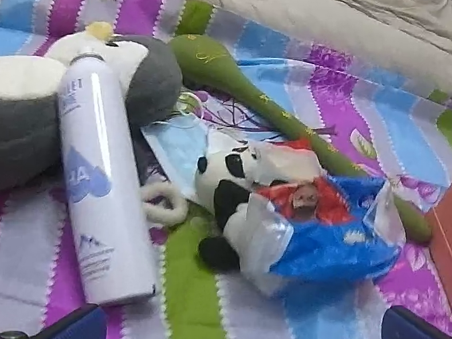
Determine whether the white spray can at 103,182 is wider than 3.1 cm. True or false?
true
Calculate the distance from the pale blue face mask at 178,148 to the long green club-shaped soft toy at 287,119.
approx 16 cm
